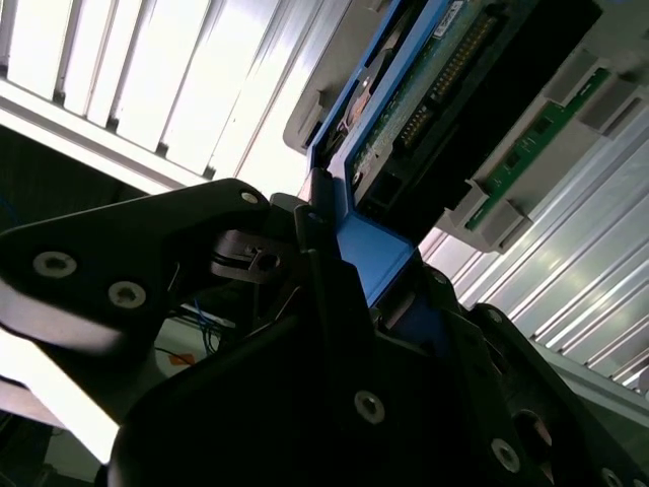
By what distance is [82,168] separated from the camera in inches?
46.38

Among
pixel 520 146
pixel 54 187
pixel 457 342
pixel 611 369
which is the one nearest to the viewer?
pixel 457 342

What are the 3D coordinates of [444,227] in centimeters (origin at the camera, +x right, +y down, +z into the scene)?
(10.1, -1.1, 33.6)

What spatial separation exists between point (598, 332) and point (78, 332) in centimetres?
47.7

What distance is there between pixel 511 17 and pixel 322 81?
0.195m

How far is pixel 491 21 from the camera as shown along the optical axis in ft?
0.334

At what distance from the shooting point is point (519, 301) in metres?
0.386

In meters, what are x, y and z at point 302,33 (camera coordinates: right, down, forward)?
(-0.014, -0.141, 0.270)

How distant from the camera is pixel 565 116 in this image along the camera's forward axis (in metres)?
0.266

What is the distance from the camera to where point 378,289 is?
134 mm

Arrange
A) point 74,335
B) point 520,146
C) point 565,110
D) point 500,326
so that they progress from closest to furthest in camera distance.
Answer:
point 74,335 → point 500,326 → point 565,110 → point 520,146

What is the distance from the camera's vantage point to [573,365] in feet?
1.419

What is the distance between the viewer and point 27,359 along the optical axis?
0.066 m

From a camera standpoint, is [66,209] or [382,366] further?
[66,209]

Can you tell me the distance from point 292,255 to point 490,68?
0.233ft

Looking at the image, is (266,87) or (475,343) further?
(266,87)

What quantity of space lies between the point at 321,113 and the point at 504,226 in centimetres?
16.7

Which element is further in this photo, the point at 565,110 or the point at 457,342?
the point at 565,110

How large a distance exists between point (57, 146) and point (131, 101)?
7.3cm

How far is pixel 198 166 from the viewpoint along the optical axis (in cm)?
32.1

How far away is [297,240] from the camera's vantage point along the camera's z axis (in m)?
0.113

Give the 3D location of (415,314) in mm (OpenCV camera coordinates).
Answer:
(27, 21, 117)

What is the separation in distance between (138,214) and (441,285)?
3.40 inches
